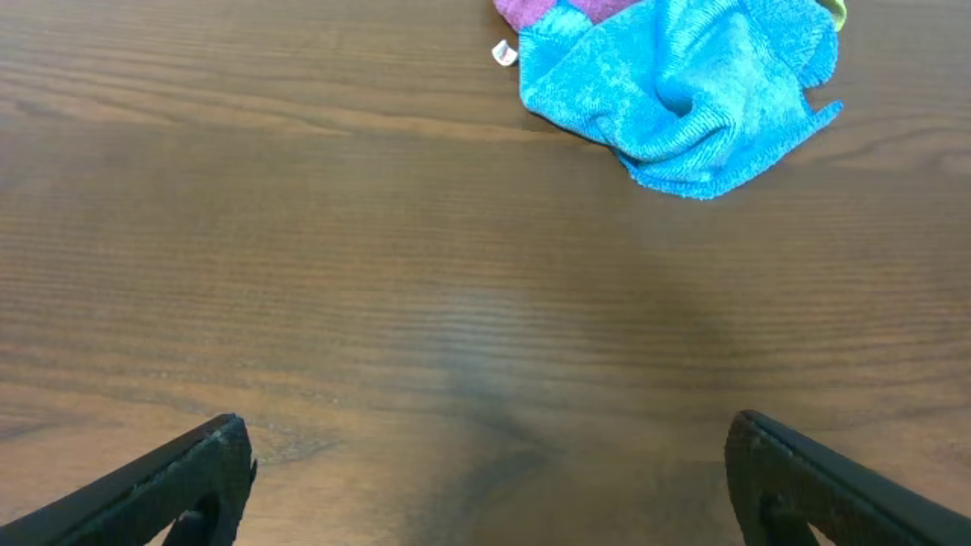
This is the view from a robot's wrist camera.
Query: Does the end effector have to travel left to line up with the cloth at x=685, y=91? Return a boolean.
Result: False
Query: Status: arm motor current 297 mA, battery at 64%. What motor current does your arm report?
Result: 297 mA
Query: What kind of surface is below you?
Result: A brown wood-grain surface
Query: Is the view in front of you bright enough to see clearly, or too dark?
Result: Bright enough to see clearly
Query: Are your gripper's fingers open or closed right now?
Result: Open
